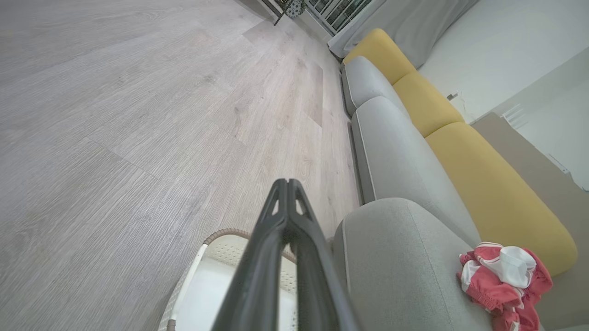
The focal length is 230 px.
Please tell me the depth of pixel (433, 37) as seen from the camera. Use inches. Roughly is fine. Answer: 123
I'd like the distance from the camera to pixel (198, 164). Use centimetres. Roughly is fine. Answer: 66
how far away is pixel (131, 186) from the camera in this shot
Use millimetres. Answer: 508
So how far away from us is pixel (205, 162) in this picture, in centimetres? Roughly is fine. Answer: 69
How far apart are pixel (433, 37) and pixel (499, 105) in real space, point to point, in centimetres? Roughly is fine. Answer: 177
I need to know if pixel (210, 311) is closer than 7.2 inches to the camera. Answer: No.
